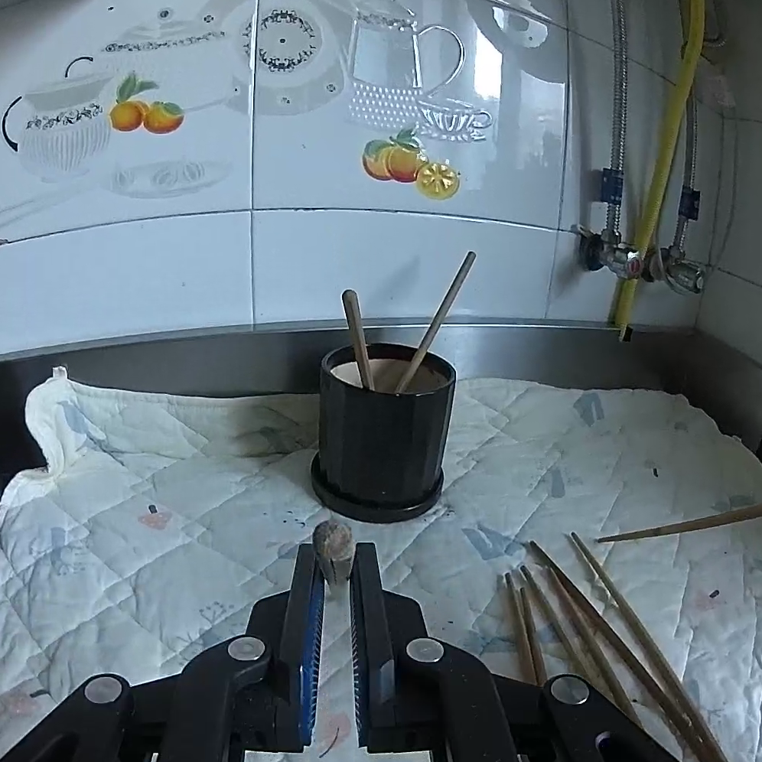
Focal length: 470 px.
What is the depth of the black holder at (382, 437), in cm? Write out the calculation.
Actual size ≈ 9.8 cm
Edge pixels: (319, 430), (445, 442)
Apparent size = √((445 − 319)² + (442 − 430)²) = 127 px
Depth = focal length × actual size ÷ apparent size = 470 × 9.8 ÷ 127 = 36.3 cm
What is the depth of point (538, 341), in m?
0.488
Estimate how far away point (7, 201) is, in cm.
30.8
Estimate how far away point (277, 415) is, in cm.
44.5
